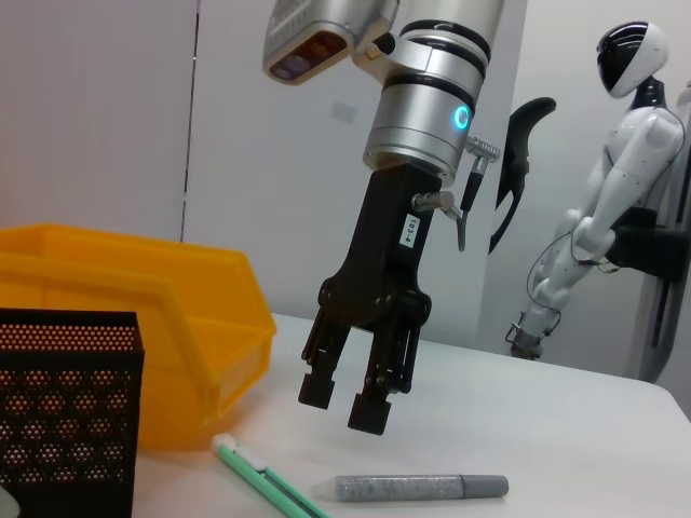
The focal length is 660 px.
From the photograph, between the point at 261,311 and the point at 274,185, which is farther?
the point at 274,185

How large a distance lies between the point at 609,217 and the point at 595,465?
1390 millimetres

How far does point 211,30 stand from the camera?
0.828 metres

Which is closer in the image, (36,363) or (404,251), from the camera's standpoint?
(36,363)

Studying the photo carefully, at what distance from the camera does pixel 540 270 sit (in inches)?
74.76

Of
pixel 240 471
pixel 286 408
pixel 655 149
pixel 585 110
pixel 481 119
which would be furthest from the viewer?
pixel 585 110

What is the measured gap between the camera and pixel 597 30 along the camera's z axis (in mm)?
2297

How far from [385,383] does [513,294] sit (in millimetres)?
2208

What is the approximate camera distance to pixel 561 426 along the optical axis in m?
0.569

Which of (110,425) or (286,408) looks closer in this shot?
(110,425)

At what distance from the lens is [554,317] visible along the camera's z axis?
1861 millimetres

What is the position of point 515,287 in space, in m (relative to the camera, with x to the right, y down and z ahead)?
(0.675, 0.099, 2.513)

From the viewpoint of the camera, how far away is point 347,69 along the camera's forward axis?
2.662 feet

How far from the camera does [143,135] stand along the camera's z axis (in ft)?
2.476

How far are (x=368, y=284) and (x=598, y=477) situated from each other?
229mm

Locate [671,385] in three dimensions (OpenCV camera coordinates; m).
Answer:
(0.919, 0.344, 1.837)

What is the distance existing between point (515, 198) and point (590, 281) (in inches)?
22.76

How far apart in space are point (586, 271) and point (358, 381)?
1.348 m

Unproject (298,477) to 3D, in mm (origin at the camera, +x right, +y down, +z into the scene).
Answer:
(-26, 140, 427)

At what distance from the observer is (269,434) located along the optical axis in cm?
48.7

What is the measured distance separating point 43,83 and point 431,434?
44.7cm

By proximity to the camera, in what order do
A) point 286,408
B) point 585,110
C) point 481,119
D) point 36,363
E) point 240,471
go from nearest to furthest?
1. point 36,363
2. point 240,471
3. point 286,408
4. point 481,119
5. point 585,110

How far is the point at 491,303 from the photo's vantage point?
8.311 feet
